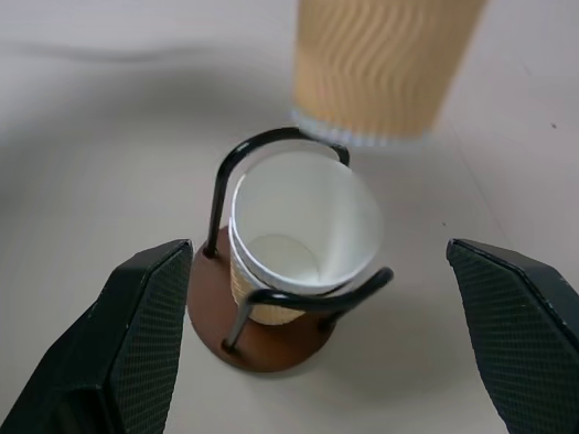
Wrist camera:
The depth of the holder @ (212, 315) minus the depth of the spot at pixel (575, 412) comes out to 214mm.
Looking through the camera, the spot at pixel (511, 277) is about 80mm away.
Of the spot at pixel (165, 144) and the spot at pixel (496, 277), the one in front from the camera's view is the spot at pixel (496, 277).
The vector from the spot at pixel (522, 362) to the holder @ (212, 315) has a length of 224mm.
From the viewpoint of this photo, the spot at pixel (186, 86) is 360mm away.
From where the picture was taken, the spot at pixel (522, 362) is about 77mm away.
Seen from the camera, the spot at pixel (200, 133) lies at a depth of 342mm.
